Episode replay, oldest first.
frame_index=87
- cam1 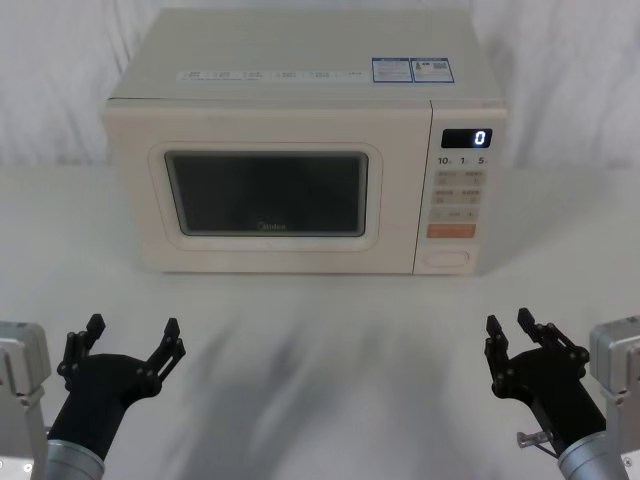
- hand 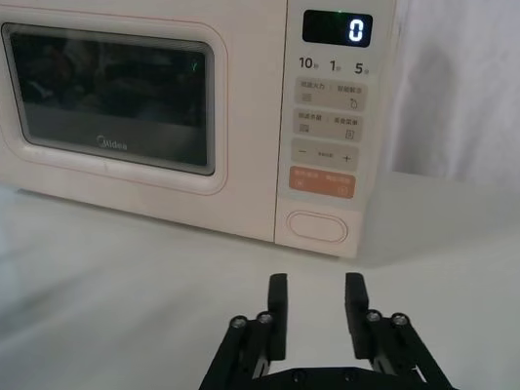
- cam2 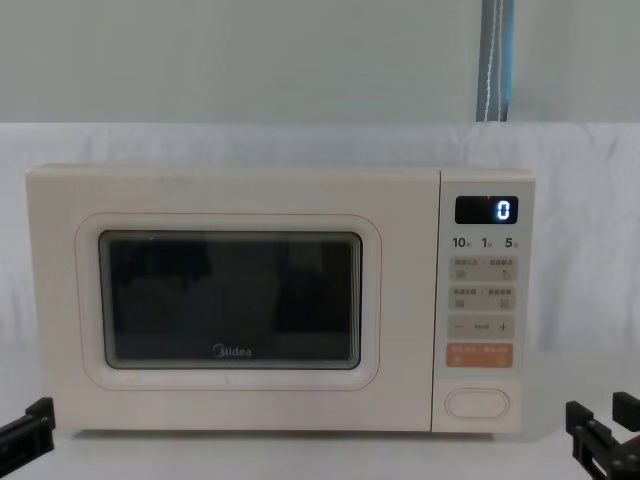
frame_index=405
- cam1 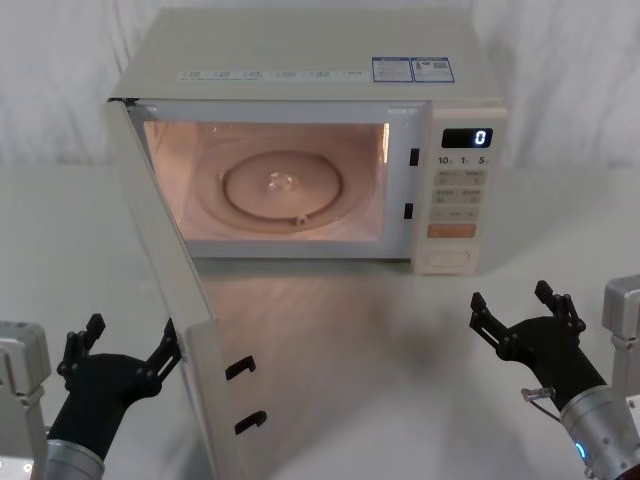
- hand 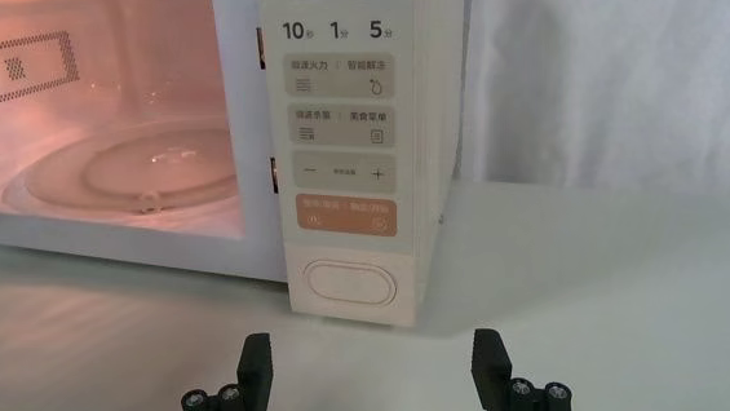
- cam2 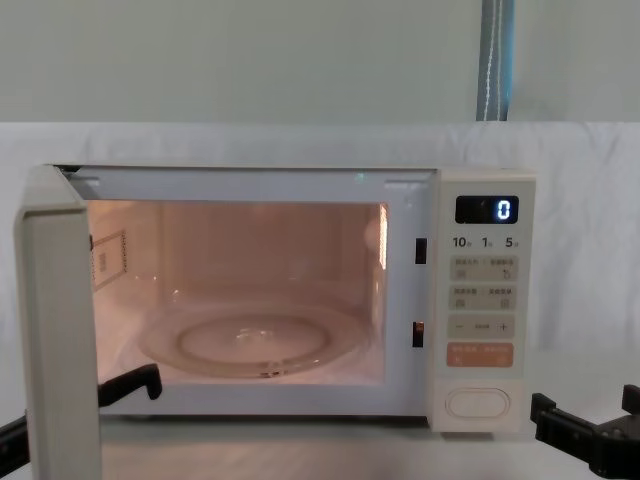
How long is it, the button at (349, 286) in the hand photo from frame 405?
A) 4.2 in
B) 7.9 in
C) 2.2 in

C

